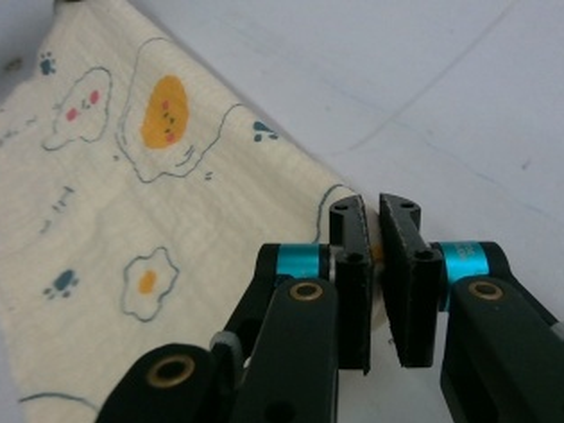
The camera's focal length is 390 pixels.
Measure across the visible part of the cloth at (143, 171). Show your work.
Real size: about 14.7 cm
Edges: (0, 323), (225, 86)
Apparent size = sqrt((225 - 0)^2 + (323 - 86)^2) = 327 px
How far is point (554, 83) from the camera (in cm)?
14.7
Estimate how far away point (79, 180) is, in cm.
21.6
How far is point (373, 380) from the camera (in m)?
0.116
